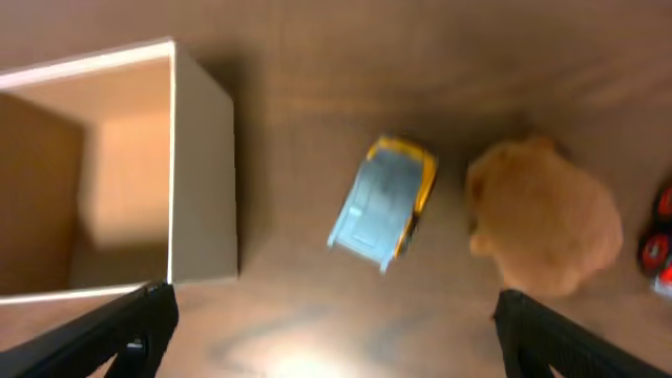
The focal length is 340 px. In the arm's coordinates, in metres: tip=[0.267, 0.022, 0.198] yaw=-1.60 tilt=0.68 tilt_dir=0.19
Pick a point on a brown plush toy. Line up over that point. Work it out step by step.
Brown plush toy: pixel (549, 231)
Going straight down, the gripper lands at: (376, 282)
Offset right in the picture ≈ 0.113 m
Offset up in the picture ≈ 0.034 m
Picture right, in the arm's axes = (cos(yaw), sin(yaw)) = (cos(-1.60), sin(-1.60)) = (-0.029, -1.000)
Picture up, in the arm's axes = (-sin(yaw), cos(yaw)) = (1.000, -0.029)
Move = offset right * picture right + offset up * picture up = 0.113 * (-0.029, -1.000) + 0.034 * (1.000, -0.029) = (0.031, -0.114) m
New position = tip + move = (0.267, 0.022) + (0.031, -0.114) = (0.298, -0.092) m
Length of the move = sqrt(0.031^2 + (-0.114)^2) = 0.118 m
Already lined up (within 0.02 m)? 0.118 >= 0.02, so no
